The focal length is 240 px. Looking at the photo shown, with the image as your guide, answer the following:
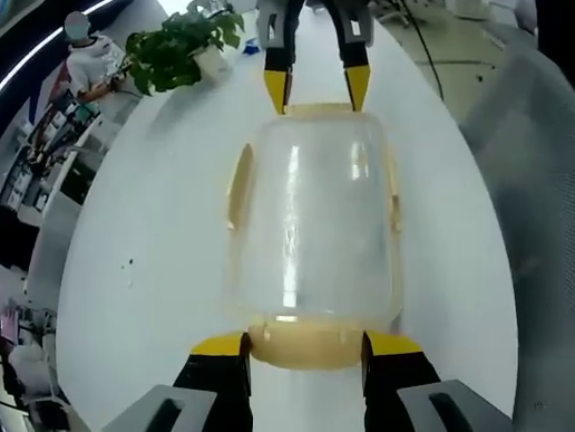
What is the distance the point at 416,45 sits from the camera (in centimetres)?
157.4

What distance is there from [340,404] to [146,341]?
1.006 feet

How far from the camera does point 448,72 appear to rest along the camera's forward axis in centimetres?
130.1

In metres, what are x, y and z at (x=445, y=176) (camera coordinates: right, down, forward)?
(0.193, -0.050, 0.241)

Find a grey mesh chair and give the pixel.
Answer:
[564, 211]

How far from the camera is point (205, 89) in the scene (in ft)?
2.033

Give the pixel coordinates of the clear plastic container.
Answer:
(313,222)

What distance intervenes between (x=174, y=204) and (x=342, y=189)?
0.328 m

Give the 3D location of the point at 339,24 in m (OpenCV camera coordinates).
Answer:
(0.042, -0.170, 0.153)

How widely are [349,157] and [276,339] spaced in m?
0.158

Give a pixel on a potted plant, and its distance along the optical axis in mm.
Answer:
[179,49], 464 mm

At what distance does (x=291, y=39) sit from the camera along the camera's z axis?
176 mm

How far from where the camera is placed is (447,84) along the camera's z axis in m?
1.251

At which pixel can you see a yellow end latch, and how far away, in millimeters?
[308, 351], 108 millimeters

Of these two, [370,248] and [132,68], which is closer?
[370,248]

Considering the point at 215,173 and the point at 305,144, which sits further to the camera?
the point at 215,173

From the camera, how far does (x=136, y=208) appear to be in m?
0.464

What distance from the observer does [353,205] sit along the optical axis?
0.654ft

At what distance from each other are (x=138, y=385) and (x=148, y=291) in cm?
17.4

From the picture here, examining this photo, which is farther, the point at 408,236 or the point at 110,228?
the point at 110,228

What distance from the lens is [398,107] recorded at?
1.037 feet

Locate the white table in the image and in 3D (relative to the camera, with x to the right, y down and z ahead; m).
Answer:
(140, 267), at (-0.273, 0.092, 0.370)
